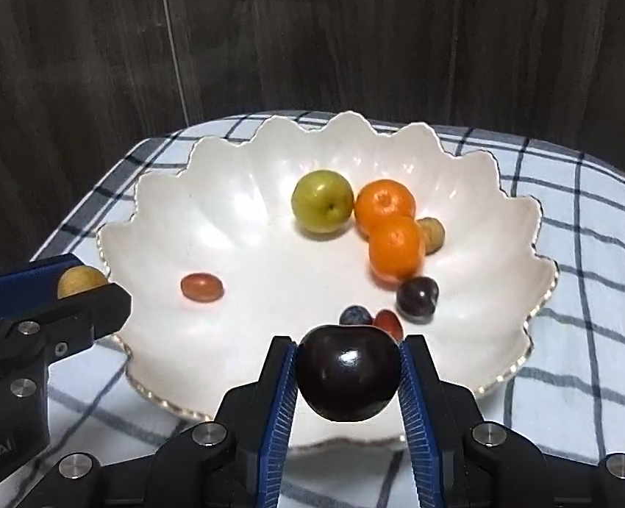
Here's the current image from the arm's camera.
Which is at less depth: the dark plum-like fruit at (346, 373) or point (237, 95)? -> dark plum-like fruit at (346, 373)
Tell me the depth offset from point (308, 467) to point (341, 19). [cm] A rough figure will do. Leave out the unit. -> 34
What's the distance to point (48, 1) from the camera position in cm? A rough figure will do. Leave out the unit. -> 39
How far from the camera would you say point (396, 254) is in cm? A rough figure will do. Leave out the unit. -> 29
Give me the range from the camera to point (522, 248). [cm] A rough figure will do. Leave out the unit. -> 27
What's the camera depth reading for point (25, 376) in cm? A rough figure will do. Leave out the unit. -> 10
The dark plum-like fruit at (346, 373) is how far from point (25, 376) in cm? A rough figure will do. Leave out the unit. -> 8
